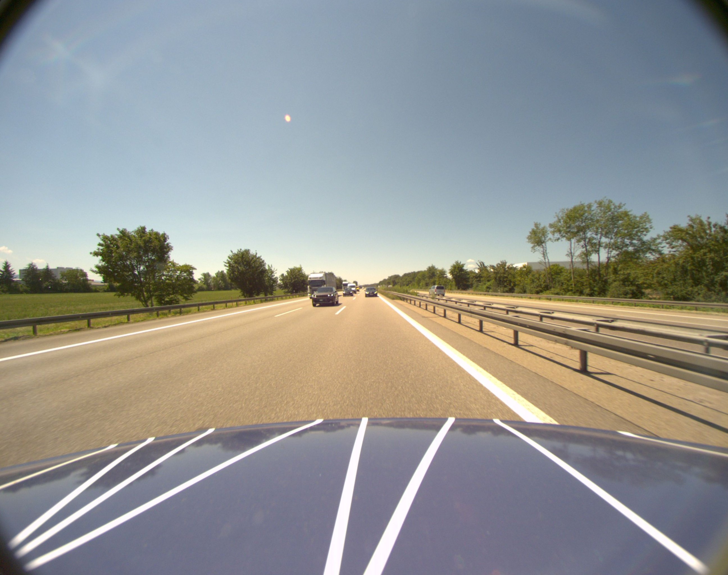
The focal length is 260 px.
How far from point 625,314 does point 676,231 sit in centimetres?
1128

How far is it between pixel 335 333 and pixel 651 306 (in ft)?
94.2

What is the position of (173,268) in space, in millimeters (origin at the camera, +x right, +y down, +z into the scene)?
(-18865, -2102, 25106)

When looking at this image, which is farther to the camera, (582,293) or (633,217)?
(582,293)

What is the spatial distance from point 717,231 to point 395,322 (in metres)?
26.1

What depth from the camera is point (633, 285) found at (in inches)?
999

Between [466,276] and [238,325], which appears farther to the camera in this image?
[466,276]

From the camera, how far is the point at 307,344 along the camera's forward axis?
24.8ft

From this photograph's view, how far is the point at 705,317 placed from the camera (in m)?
15.0

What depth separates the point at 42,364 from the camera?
6.41 meters

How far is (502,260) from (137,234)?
53.0m

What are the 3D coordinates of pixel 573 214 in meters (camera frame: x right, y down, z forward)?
(24.24, -8.79, 29.81)

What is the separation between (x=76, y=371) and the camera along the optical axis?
5744mm

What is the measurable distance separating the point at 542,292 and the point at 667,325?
95.9 ft

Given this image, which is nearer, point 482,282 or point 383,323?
point 383,323

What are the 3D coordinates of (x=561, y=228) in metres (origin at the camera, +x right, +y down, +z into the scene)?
(24.25, -7.58, 31.61)

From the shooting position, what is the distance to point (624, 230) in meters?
26.9

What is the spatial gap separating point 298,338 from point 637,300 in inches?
1107

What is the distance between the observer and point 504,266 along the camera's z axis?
47766 mm

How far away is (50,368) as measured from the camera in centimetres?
604

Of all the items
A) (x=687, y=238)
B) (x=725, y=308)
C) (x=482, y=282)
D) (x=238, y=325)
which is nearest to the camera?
(x=238, y=325)

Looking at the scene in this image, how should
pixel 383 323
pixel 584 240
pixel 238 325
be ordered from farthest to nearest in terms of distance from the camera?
pixel 584 240, pixel 238 325, pixel 383 323

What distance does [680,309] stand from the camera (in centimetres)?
2005
